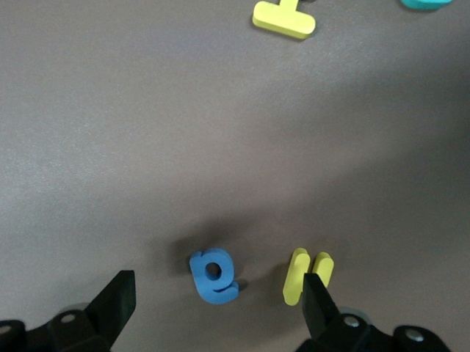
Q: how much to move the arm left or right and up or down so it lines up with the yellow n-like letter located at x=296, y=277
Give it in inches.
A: right: 1.8 inches; up: 0.2 inches
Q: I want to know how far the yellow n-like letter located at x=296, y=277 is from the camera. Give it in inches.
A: 6.5 inches
